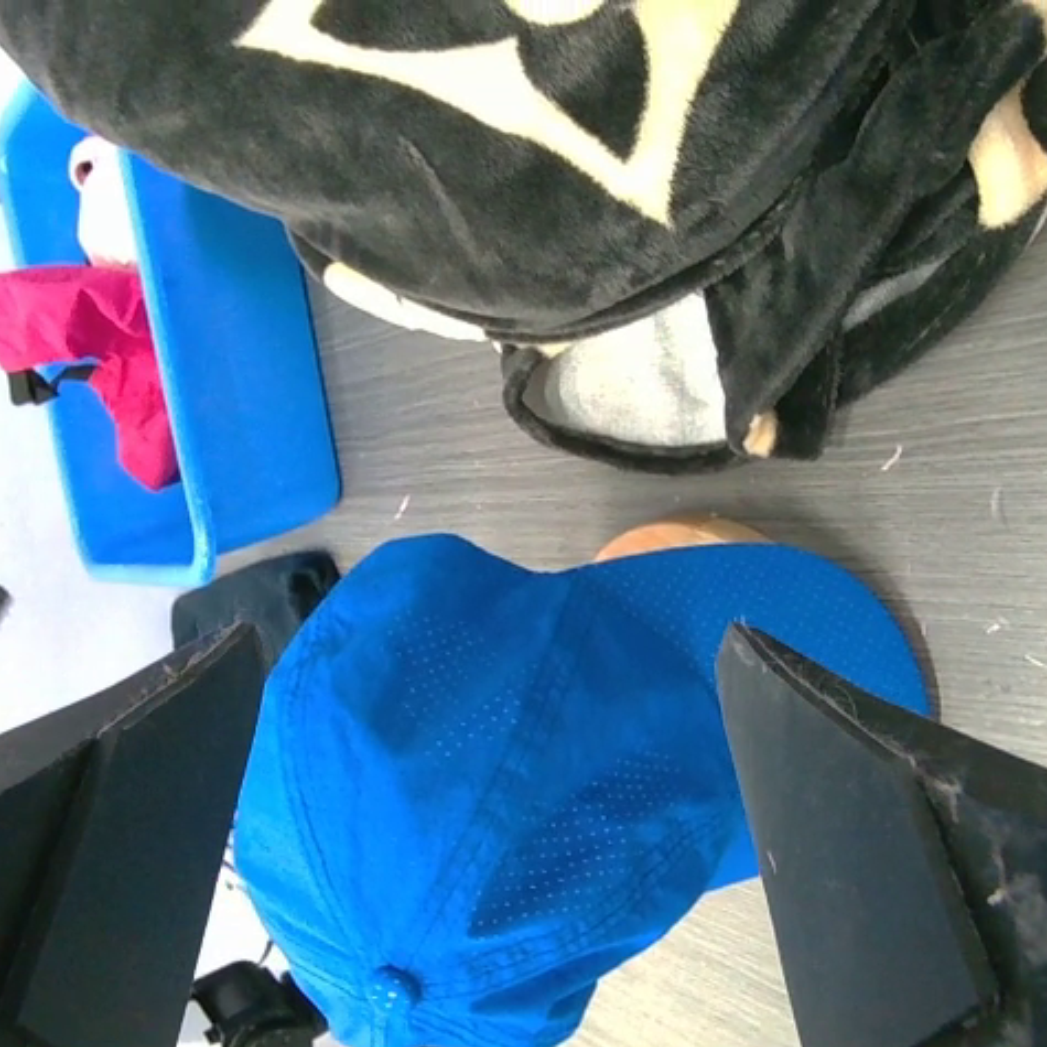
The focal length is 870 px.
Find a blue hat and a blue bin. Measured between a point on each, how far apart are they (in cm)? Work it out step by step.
Blue hat: at (490, 803), depth ≈ 24.9 cm
Blue bin: at (225, 285), depth ≈ 57.7 cm
Offset in the image plane ≈ 30.5 cm
Depth offset = 57.7 − 24.9 = 32.8 cm
Total distance = √(offset in the image plane² + depth offset²) = √(30.5² + 32.8²) = 44.8 cm
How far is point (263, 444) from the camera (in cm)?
59.2
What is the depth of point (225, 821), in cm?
13.0
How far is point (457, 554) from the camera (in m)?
0.310
